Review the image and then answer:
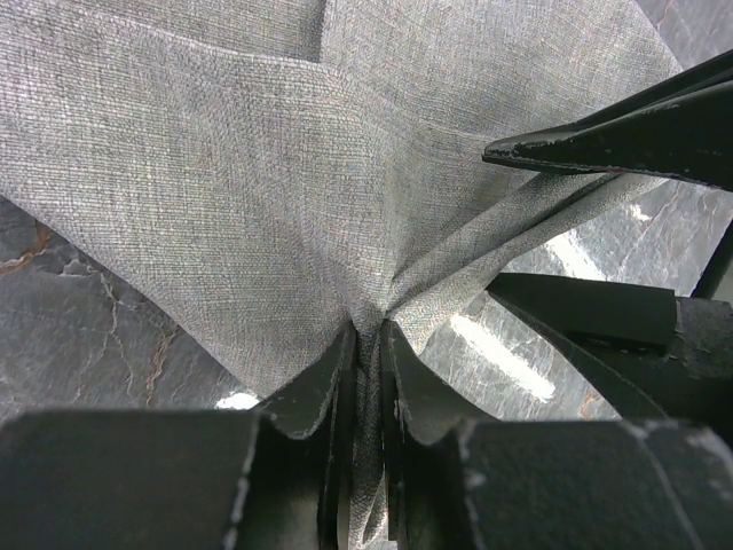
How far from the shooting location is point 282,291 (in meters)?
0.149

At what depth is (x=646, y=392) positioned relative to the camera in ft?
0.368

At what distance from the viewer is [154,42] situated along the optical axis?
0.390ft

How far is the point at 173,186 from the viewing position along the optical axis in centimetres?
13.0

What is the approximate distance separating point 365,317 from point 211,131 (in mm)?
70

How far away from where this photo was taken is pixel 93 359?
5.25 inches

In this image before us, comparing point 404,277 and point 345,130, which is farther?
point 404,277

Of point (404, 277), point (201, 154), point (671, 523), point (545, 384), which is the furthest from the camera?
point (545, 384)

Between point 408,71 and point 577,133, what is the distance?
0.236ft

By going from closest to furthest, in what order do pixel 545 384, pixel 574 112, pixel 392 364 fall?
1. pixel 392 364
2. pixel 574 112
3. pixel 545 384

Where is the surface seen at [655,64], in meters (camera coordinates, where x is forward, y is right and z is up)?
(0.210, 0.134, 0.100)

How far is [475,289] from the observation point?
0.165m

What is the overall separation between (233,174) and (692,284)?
0.959 ft

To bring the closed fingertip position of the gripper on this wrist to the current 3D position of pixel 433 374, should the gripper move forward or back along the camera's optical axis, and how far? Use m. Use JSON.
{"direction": "back", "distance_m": 0.052}

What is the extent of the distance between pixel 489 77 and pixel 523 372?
0.454ft

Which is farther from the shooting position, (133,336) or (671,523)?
(133,336)

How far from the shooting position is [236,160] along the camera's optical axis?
0.428 ft

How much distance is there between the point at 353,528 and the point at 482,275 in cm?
9.2

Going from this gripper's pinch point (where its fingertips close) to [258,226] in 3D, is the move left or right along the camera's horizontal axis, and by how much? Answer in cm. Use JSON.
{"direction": "left", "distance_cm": 3.4}

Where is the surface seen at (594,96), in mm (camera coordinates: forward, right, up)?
(197, 98, 80)

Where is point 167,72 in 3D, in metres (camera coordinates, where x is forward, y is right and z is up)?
(0.121, -0.056, 0.055)

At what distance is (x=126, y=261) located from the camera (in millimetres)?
128

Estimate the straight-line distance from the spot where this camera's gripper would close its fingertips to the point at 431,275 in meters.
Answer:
0.031

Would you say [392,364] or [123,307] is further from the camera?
[123,307]

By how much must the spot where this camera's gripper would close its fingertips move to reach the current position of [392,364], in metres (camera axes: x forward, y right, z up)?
(-0.040, 0.006, -0.003)

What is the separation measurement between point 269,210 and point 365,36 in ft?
0.229

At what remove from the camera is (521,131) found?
0.613ft
